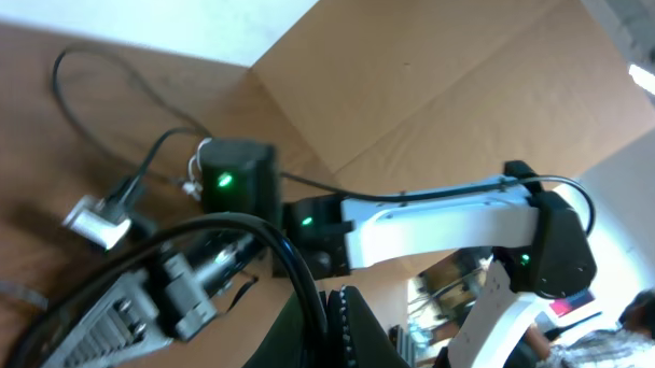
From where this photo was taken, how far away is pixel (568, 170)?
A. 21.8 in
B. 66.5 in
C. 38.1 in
C.
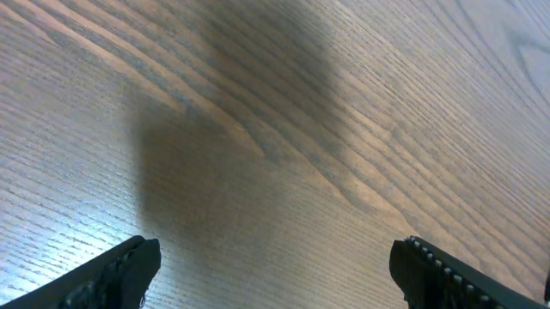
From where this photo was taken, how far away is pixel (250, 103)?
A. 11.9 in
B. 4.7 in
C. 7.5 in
C.
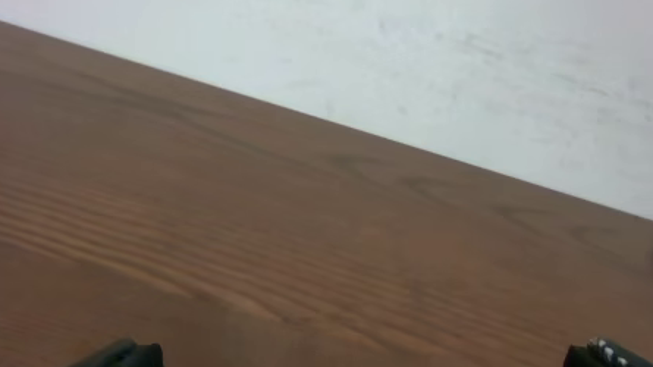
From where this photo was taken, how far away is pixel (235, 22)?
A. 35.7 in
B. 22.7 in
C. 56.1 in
B.
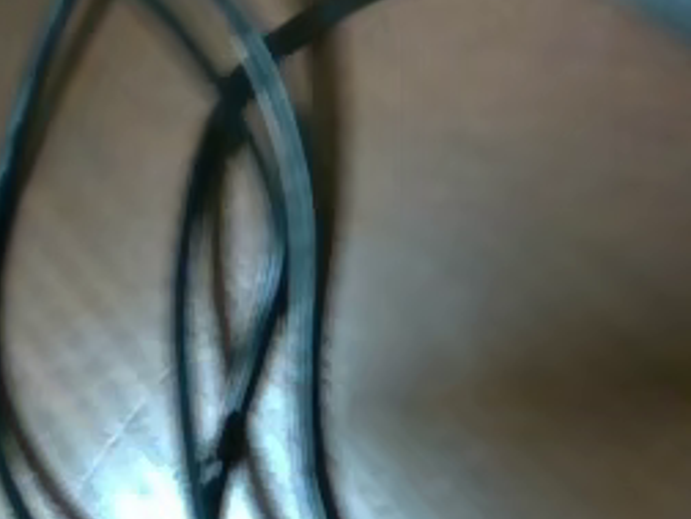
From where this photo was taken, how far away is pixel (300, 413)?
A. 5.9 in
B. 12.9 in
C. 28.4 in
A.
